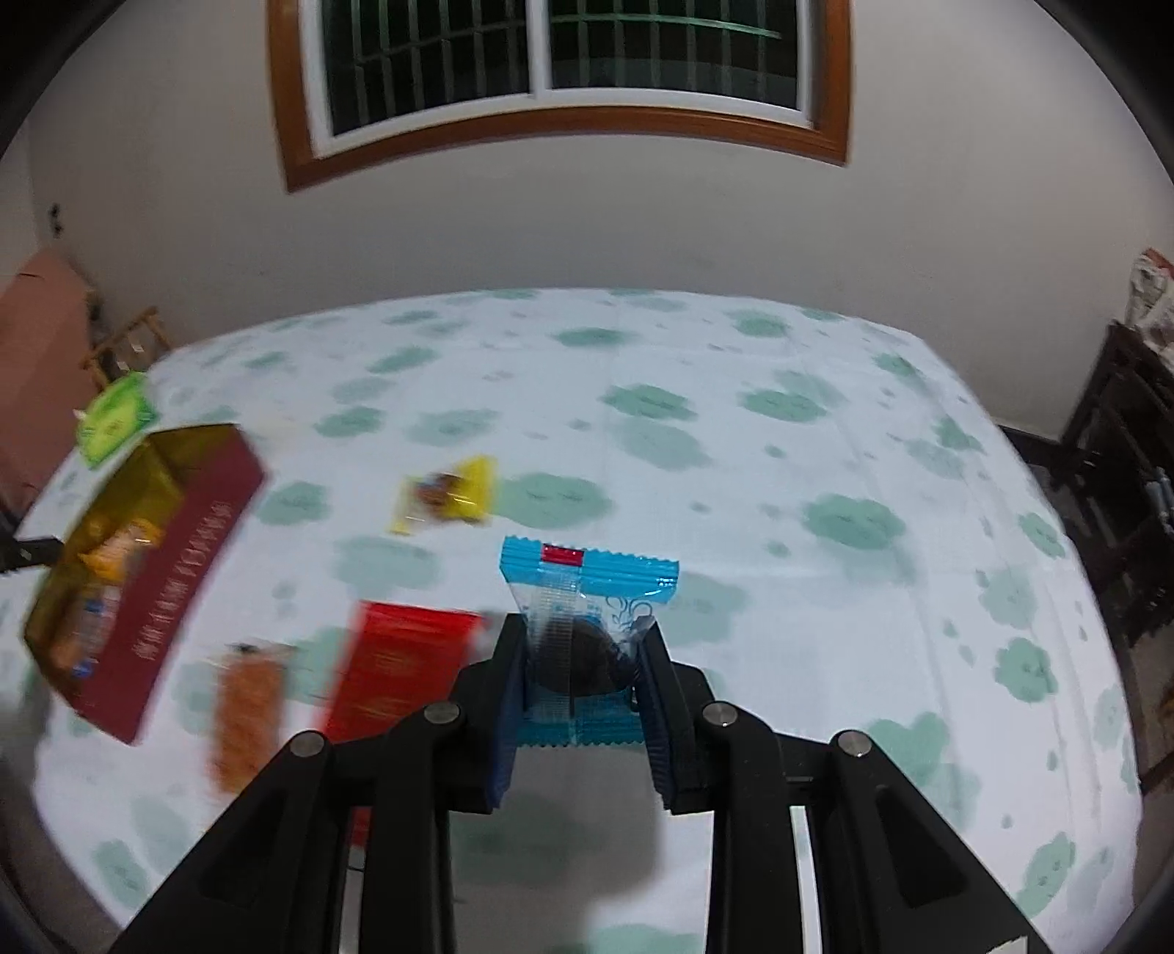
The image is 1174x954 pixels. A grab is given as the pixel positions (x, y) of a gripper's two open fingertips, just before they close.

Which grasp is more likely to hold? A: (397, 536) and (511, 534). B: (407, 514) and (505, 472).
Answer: B

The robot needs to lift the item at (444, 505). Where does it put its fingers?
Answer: [[418, 539], [509, 464]]

